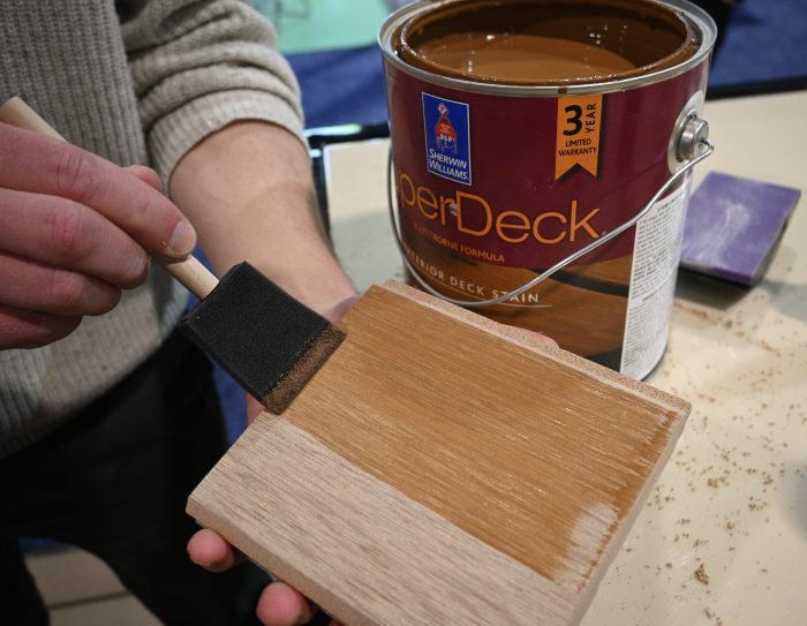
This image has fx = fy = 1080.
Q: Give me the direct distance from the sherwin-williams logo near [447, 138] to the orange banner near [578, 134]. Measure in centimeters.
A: 6.7cm
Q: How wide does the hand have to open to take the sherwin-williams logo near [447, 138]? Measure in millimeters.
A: 23mm
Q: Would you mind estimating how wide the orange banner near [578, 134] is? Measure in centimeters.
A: 2.1cm
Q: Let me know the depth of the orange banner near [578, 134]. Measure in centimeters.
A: 53.5cm
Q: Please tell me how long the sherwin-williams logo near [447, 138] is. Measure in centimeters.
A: 4.4cm
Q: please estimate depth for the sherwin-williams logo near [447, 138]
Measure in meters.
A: 0.555m
